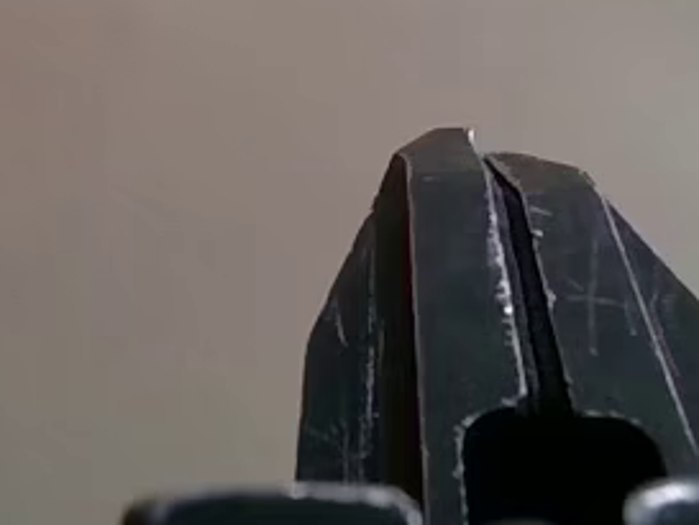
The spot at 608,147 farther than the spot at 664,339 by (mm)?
Roughly 96 mm.

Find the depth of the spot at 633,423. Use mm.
Roughly 64 mm.

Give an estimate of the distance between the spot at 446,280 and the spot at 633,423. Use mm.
Roughly 16 mm.

